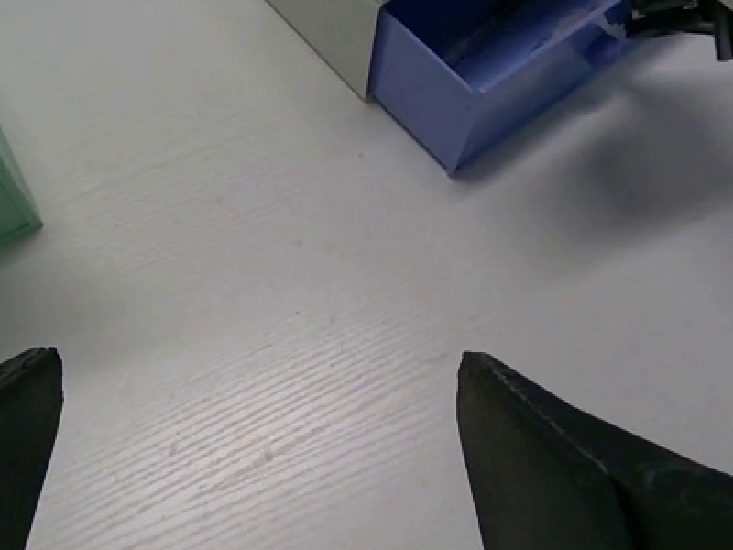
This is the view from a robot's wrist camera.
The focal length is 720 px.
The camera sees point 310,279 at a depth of 40.3cm.
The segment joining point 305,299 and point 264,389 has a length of 5.6cm.
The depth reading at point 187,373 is 37.2cm.
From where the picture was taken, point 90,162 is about 42.3cm away.
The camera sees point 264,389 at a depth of 37.3cm.
